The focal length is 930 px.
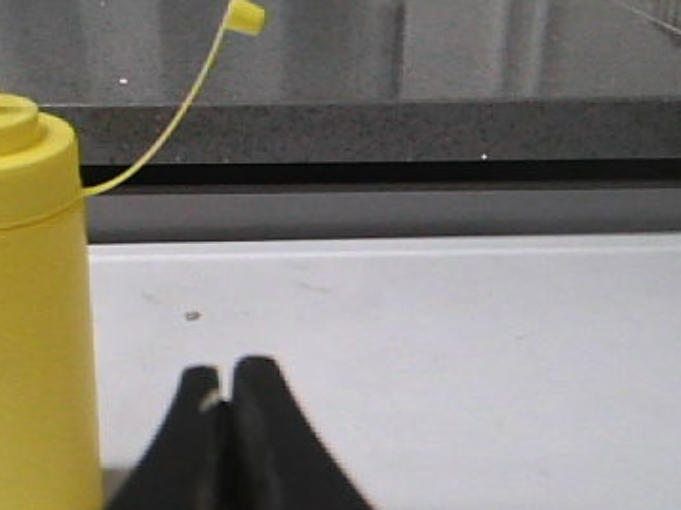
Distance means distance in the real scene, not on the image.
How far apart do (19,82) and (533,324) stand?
349 mm

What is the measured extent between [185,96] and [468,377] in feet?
0.789

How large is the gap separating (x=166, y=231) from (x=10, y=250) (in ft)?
1.058

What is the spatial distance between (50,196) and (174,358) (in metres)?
0.211

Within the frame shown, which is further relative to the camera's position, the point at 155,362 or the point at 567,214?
the point at 567,214

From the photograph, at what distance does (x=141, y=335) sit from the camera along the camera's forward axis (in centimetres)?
50.4

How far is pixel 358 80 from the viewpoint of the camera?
0.615 m

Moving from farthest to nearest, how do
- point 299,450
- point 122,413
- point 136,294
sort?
1. point 136,294
2. point 122,413
3. point 299,450

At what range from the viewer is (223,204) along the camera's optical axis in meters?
0.603

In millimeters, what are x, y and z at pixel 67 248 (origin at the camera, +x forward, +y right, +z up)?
(301, -90, 2)

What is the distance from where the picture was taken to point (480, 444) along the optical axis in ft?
1.446

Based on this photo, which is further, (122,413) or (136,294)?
(136,294)

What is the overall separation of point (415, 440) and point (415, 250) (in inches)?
7.57

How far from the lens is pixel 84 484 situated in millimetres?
350

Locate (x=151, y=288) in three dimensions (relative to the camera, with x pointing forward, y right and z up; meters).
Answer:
(0.551, -0.112, -0.020)

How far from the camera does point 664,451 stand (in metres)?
0.444

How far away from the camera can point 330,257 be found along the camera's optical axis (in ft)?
1.958

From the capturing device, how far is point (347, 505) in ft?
0.274

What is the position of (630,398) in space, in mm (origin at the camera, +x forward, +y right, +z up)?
(479, 137, -67)

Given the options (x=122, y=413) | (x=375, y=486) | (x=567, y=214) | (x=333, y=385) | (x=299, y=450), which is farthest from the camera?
(x=567, y=214)

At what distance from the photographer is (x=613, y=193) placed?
0.634m

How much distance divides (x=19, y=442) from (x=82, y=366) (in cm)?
3.3

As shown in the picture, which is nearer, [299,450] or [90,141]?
[299,450]
